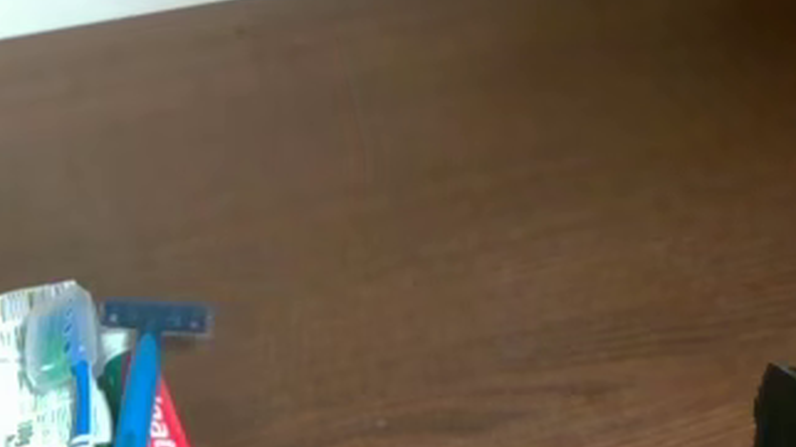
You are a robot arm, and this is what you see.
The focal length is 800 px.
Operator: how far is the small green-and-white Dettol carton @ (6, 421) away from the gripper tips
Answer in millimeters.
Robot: Estimated at 212 millimetres.
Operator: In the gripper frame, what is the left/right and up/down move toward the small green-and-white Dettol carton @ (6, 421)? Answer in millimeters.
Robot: The gripper should go 108 millimetres to the left and 129 millimetres down.
